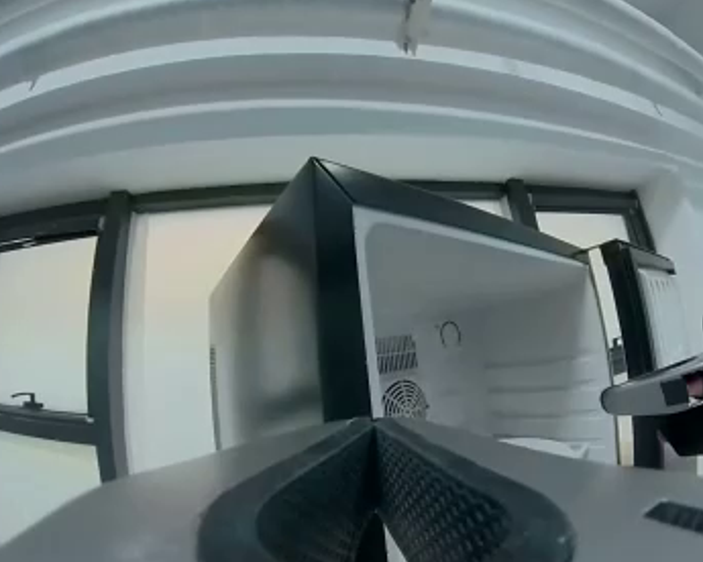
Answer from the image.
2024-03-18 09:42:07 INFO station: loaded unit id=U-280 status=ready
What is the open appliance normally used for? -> It is normally used for keeping food and drinks cold.
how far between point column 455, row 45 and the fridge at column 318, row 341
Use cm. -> 102.3 cm
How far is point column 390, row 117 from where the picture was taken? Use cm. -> Around 94.2 cm.
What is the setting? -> It is indoors, in a room with pale walls and large windows.
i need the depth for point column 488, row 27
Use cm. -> Roughly 70.0 cm.
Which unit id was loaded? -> The loaded unit id was U-280.
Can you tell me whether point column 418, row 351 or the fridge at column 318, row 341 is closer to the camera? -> The fridge at column 318, row 341.
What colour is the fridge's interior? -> The inside of the fridge is white.
